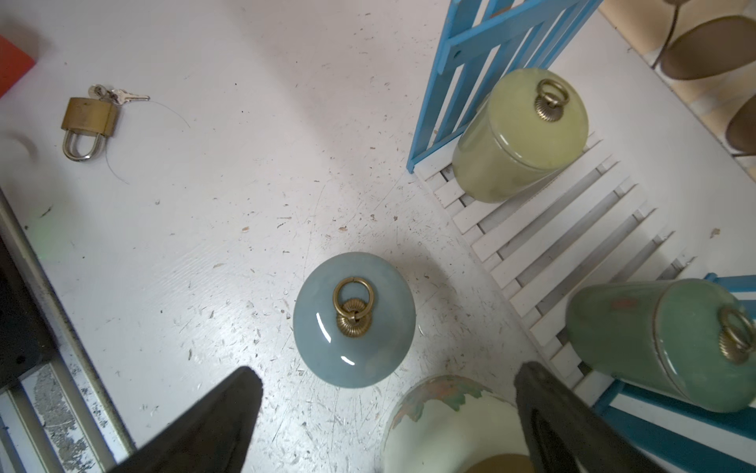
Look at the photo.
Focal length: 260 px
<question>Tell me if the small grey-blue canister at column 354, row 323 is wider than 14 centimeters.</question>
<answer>no</answer>
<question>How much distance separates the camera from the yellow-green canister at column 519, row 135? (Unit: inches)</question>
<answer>7.4 inches</answer>
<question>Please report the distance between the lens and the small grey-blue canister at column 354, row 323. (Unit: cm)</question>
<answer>15.9 centimeters</answer>
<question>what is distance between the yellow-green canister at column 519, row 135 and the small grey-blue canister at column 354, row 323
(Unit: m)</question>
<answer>0.166 meters</answer>
